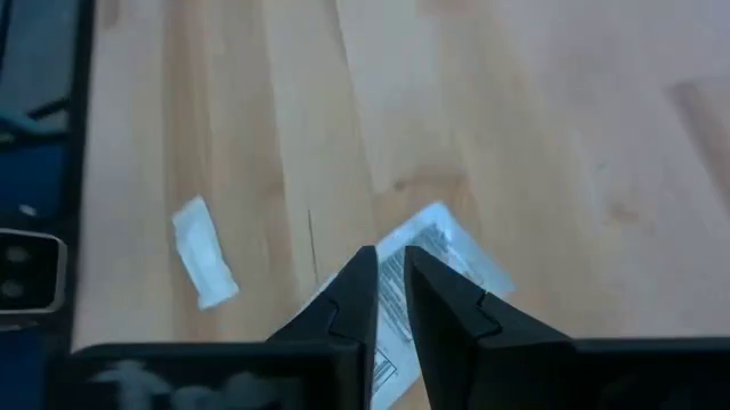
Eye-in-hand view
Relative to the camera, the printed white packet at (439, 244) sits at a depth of 16.0 centimetres.
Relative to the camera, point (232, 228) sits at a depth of 19.6 centimetres.
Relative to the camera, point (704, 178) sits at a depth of 14.1 centimetres.
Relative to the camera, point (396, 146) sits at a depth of 18.2 centimetres.
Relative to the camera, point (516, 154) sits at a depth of 16.4 centimetres.
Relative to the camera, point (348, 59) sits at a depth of 20.4 centimetres.
